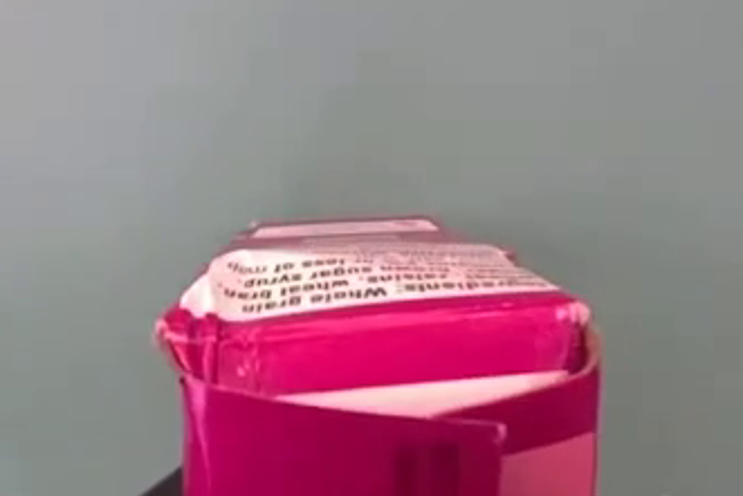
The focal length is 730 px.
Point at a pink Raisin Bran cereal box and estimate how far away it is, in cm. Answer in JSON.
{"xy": [384, 357], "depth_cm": 6.3}
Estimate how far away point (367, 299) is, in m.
0.068
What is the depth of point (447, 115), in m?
0.184
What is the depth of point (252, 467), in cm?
6.4
